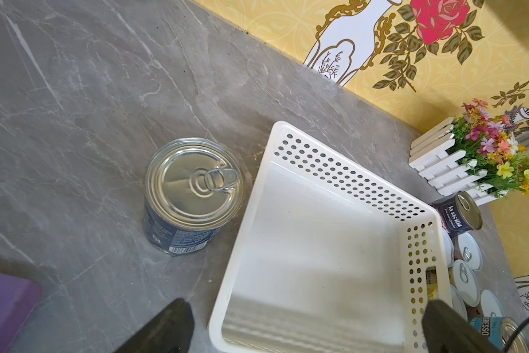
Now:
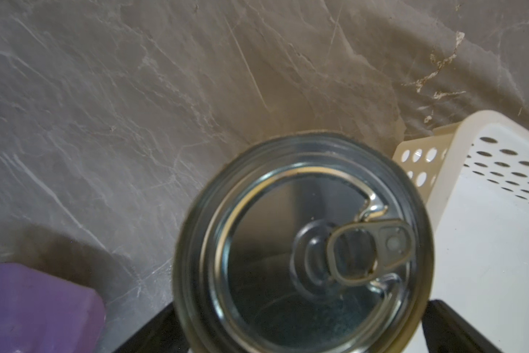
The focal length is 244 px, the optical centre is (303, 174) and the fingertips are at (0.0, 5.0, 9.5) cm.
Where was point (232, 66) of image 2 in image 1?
[146, 147]
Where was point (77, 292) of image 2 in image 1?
[12, 283]
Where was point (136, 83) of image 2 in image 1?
[80, 155]
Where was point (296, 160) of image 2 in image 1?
[189, 147]
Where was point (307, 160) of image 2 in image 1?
[193, 147]
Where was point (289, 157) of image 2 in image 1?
[186, 145]
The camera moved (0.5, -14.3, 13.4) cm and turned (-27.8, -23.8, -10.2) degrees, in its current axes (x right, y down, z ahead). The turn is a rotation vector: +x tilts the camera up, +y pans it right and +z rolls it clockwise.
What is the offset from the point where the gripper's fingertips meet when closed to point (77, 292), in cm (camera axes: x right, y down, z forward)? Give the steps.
Same point in image 1: (12, 283)
Lens distortion: small
Without the rotation = (12, 283) rotated by (27.8, 23.8, 10.2) degrees = (187, 116)
Parallax in y = 116 − 292 = -176 px
Pixels from centre = 116 − 174 = -58 px
Depth = (focal length × move down − pixels from centre × move ahead) ÷ parallax = (244 × (-14.3) − (-58) × 13.4) ÷ (-176) = (-3489.2 − (-777.2)) ÷ (-176) = -2712 ÷ (-176) = 15.4 cm
Right of the camera ≈ -14.3 cm
Down from the camera ≈ 7.0 cm
Offset = (right, down, depth) − fingertips = (-14.3, 7.0, 15.4) − (0.0, 5.0, 9.5) = (-14.3, 2.0, 5.9) cm
Would the fingertips close on that exact spot? no
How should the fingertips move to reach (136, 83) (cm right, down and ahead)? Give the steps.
Same point in image 1: (80, 155)
Lens distortion: small
Without the rotation = (80, 155) rotated by (27.8, 23.8, 10.2) degrees = (215, 11)
Parallax in x = 215 − 136 = 79 px
Pixels from centre = 215 − 303 = -88 px
Depth = (focal length × move right − pixels from centre × move ahead) ÷ parallax = (244 × 0.5 − (-88) × 13.4) ÷ 79 = (122 − (-1179.2)) ÷ 79 = 1301.2 ÷ 79 = 16.5 cm
Right of the camera ≈ -11.3 cm
Down from the camera ≈ -5.8 cm
Offset = (right, down, depth) − fingertips = (-11.3, -5.8, 16.5) − (0.0, 5.0, 9.5) = (-11.3, -10.8, 7.0) cm
Would the fingertips close on that exact spot? no
